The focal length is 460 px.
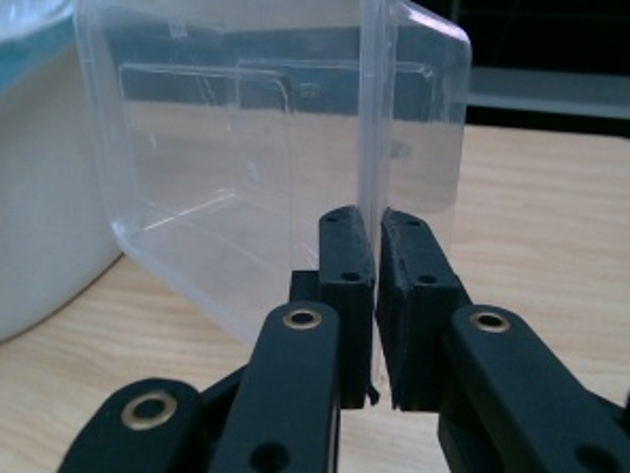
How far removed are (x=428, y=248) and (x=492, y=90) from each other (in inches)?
72.36

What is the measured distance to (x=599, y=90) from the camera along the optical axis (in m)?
1.597

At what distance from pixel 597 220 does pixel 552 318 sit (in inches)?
5.01

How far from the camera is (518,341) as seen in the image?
6.5cm

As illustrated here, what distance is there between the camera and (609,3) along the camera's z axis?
4.859ft

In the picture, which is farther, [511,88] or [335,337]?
[511,88]

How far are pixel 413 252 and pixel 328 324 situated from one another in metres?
0.026

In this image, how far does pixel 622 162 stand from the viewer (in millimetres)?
416

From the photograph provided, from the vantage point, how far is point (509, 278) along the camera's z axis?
288 millimetres

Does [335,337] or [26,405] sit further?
[26,405]

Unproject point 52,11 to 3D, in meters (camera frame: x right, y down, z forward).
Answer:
(-0.117, -0.100, 0.207)

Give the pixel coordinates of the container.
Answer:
[243,137]

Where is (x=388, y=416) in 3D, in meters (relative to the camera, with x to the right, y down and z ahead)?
(0.034, 0.083, 0.212)

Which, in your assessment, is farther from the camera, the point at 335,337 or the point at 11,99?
the point at 11,99

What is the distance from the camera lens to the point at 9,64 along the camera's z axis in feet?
0.657

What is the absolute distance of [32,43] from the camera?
0.669ft

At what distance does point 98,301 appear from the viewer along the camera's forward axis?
0.946 ft

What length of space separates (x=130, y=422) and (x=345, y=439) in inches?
6.57
